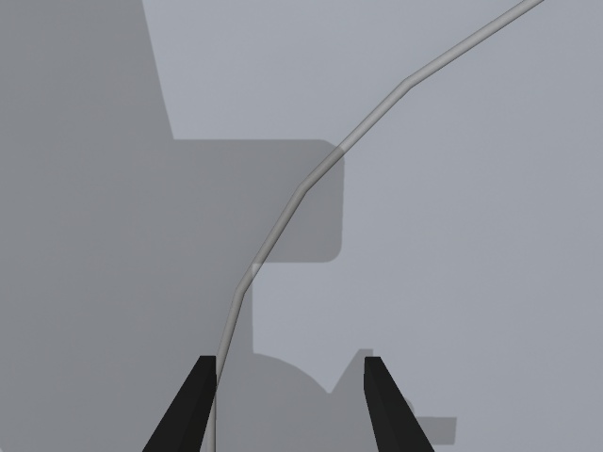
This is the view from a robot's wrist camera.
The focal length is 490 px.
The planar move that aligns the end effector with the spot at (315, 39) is 0 inches right and 4 inches up.
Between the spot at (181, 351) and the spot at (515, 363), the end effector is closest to the spot at (181, 351).
